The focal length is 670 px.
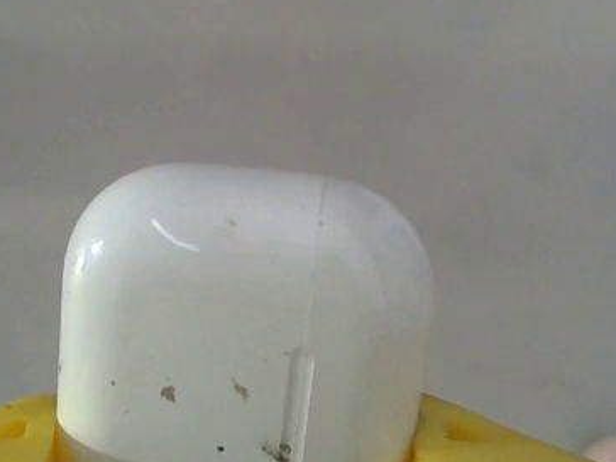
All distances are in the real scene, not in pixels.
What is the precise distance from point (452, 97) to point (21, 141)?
0.232m

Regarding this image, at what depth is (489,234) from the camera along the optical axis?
0.349 metres

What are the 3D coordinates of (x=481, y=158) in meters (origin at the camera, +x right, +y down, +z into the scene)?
(0.092, -0.039, 0.368)

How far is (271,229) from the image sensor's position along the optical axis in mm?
72

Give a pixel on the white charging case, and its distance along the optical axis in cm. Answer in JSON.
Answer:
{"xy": [244, 349], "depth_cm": 7.1}

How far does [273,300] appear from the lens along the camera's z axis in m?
0.071

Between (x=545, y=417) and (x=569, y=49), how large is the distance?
23.0 cm

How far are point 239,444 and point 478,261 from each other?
11.10 inches

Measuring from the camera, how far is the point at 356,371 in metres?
0.072

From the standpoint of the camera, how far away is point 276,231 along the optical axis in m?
0.072

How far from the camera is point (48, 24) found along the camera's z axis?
0.318 m

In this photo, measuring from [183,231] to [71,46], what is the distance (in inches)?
11.11

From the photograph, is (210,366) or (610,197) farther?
(610,197)

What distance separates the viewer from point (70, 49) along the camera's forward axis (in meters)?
0.316

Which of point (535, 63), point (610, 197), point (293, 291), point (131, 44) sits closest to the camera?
point (293, 291)

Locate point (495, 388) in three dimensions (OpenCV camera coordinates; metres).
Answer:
(0.083, 0.070, 0.315)

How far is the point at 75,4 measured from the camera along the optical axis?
32.8 cm

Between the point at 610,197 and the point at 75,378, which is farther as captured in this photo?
the point at 610,197
